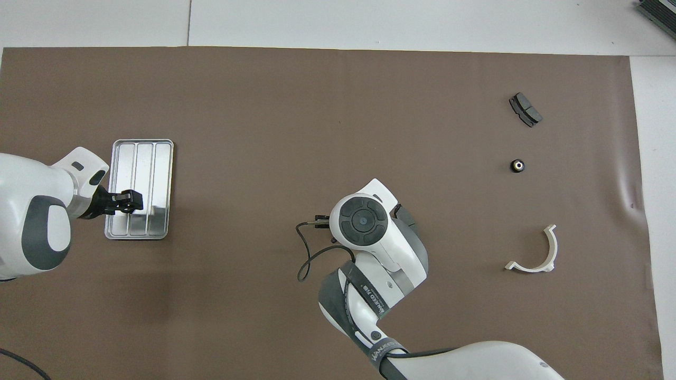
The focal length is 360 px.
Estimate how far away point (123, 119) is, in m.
0.897
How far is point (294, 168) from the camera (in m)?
0.886
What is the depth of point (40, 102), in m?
0.907
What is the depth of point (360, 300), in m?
0.524
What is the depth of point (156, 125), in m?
0.895
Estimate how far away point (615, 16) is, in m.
0.958
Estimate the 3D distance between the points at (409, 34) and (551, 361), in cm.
85.9
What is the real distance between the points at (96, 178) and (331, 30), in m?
0.643
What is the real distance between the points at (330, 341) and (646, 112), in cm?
96.3
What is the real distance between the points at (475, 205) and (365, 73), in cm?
42.8
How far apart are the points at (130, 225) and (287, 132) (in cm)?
43.2
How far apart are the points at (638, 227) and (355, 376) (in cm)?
75.8
